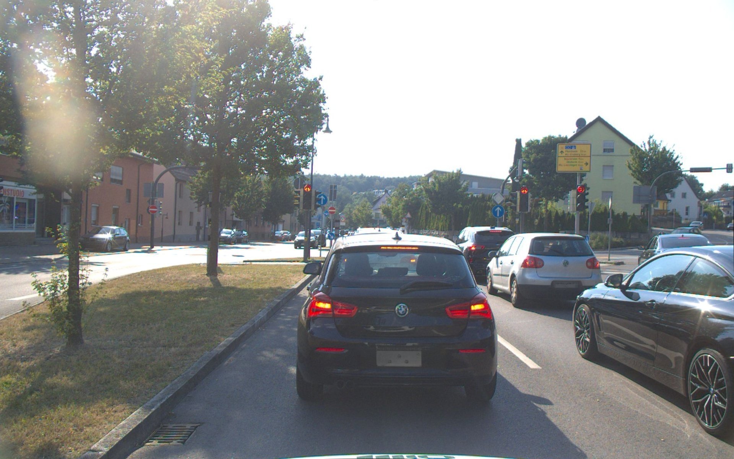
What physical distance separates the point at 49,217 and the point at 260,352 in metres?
38.0

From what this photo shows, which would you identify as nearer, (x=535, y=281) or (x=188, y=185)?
(x=535, y=281)

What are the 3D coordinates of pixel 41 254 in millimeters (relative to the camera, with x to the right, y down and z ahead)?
(-16476, 1379, 30653)

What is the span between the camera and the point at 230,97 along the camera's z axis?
1587 cm

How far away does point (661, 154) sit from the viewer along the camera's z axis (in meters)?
56.8

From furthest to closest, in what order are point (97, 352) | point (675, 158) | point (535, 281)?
point (675, 158) → point (535, 281) → point (97, 352)

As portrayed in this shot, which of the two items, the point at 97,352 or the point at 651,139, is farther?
the point at 651,139

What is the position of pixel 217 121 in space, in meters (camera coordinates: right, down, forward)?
(-4.13, -2.63, 16.41)

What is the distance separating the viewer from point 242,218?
7685cm

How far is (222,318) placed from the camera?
9437 millimetres

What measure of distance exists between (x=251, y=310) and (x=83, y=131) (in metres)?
4.63

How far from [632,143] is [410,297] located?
7015 centimetres

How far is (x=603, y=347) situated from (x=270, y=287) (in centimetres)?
879

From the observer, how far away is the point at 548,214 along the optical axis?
57525 millimetres

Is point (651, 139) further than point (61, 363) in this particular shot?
Yes

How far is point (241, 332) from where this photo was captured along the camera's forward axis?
8.24 metres

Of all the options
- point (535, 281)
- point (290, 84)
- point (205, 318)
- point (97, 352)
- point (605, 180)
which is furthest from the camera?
point (605, 180)

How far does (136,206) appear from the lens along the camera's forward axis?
5209cm

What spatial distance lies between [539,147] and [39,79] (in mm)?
52113

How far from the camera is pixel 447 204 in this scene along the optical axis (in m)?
62.1

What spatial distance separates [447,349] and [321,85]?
13.2m

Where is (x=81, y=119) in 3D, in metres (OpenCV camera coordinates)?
(-2.88, -1.00, 6.10)

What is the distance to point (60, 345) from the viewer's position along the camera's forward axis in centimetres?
714
